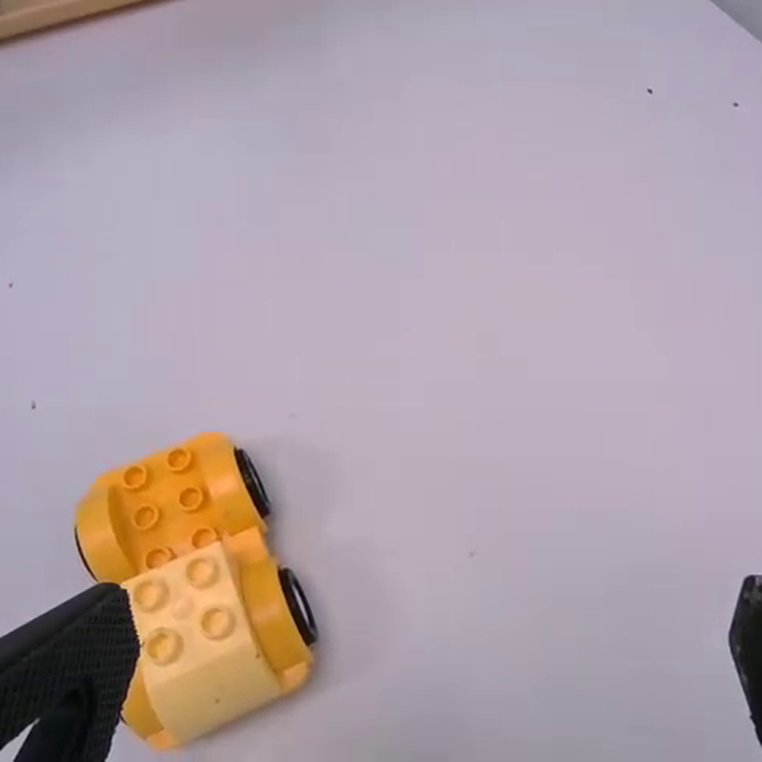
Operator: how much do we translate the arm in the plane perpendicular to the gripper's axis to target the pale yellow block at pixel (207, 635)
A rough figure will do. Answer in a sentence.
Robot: In the wrist camera view, aligning the jaws with the pale yellow block at pixel (207, 635) takes a move of 63 mm left and 66 mm down.
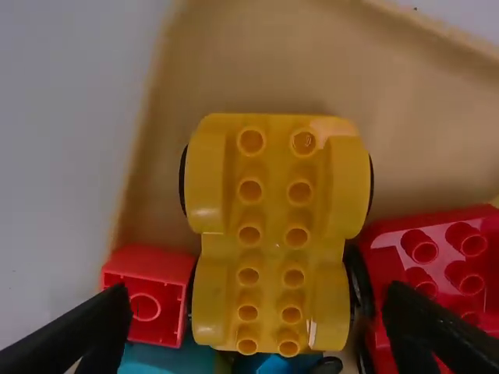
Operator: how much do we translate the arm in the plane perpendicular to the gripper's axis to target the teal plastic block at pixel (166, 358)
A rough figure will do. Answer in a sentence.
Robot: In the wrist camera view, aligning the jaws with the teal plastic block at pixel (166, 358) takes a move of 36 mm left and 39 mm down.
